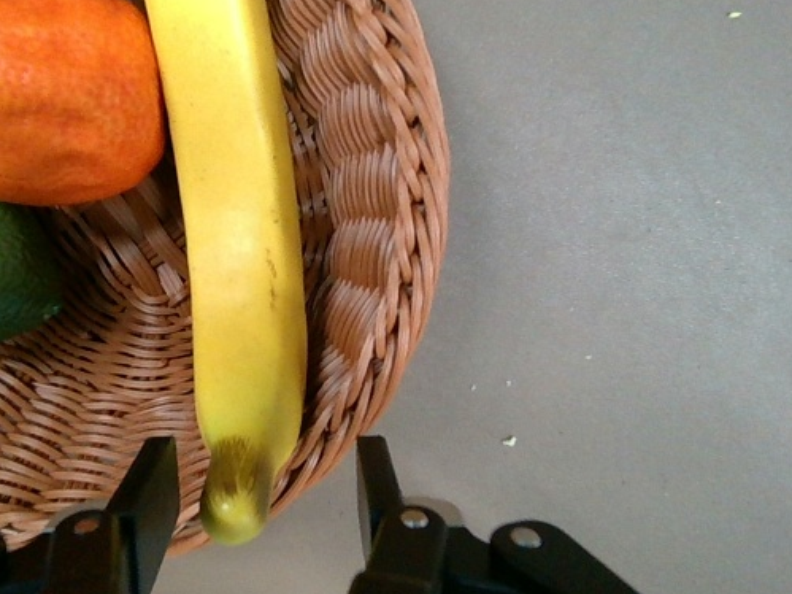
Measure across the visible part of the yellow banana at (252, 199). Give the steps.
Physical size ≈ 3.6 cm
Edges: (182, 207), (296, 195)
Size in the image = √((296 − 182)² + (207 − 195)²) = 115 px
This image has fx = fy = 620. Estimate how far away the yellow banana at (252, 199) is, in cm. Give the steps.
Distance = focal length × physical size / size in the image = 620 × 3.6 / 115 = 19.4 cm
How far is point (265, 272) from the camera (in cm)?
18.9
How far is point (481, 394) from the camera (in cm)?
25.0
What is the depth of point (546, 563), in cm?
10.1
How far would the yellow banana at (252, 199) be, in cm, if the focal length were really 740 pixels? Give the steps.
Distance = focal length × physical size / size in the image = 740 × 3.6 / 115 = 23.2 cm
